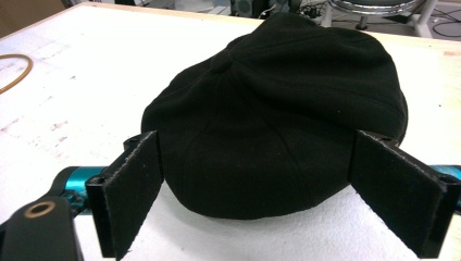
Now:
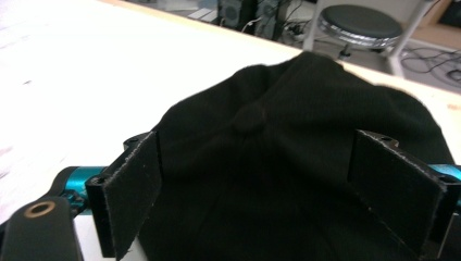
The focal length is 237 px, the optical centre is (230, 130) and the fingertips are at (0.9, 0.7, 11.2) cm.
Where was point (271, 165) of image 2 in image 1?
[240, 92]
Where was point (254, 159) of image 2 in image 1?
[227, 89]
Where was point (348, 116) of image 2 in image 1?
[298, 50]
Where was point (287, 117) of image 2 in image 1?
[249, 56]
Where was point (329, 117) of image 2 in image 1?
[282, 52]
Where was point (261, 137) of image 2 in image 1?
[230, 72]
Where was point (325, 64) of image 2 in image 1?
[287, 20]
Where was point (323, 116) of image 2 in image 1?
[277, 52]
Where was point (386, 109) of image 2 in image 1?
[331, 42]
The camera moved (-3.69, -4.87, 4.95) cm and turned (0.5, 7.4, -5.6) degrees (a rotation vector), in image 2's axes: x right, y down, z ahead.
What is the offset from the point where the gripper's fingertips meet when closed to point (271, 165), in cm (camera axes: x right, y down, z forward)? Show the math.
Match in image 1: (240, 92)
Lens distortion: small
With the camera's turn undone = (240, 92) rotated by (-0.5, -7.4, 5.6) degrees = (213, 94)
Parallax in y = 94 - 165 = -71 px
Pixels from centre = 94 - 130 = -36 px
Depth = (focal length · move down - pixels from centre · move ahead) / parallax = (237 · (-4.87) - (-36) · 4.95) / (-71) = (-1154.19 - (-178.2)) / (-71) = -975.99 / (-71) = 13.7 cm
Right of the camera = (x - centre x) · depth / focal length = (271 - 230) · 13.7 / 237 = 2.4 cm
Down from the camera = (y - centre y) · depth / focal length = (165 - 130) · 13.7 / 237 = 2.0 cm
From the fingertips = (right, down, depth) - fingertips = (2.4, 2.0, 13.7) - (0.9, 0.7, 11.2) = (1.5, 1.3, 2.5) cm
Is that point where the fingertips would close? no
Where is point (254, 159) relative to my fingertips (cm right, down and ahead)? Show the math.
Match in image 1: (227, 89)
Lens distortion: small
With the camera's turn undone = (227, 89) rotated by (-0.5, -7.4, 5.6) degrees = (200, 89)
Parallax in y = 89 - 159 = -70 px
Pixels from centre = 89 - 130 = -41 px
Depth = (focal length · move down - pixels from centre · move ahead) / parallax = (237 · (-4.87) - (-41) · 4.95) / (-70) = (-1154.19 - (-202.95)) / (-70) = -951.24 / (-70) = 13.6 cm
Right of the camera = (x - centre x) · depth / focal length = (254 - 230) · 13.6 / 237 = 1.4 cm
Down from the camera = (y - centre y) · depth / focal length = (159 - 130) · 13.6 / 237 = 1.7 cm
From the fingertips = (right, down, depth) - fingertips = (1.4, 1.7, 13.6) - (0.9, 0.7, 11.2) = (0.5, 1.0, 2.4) cm
Is that point where the fingertips would close? no
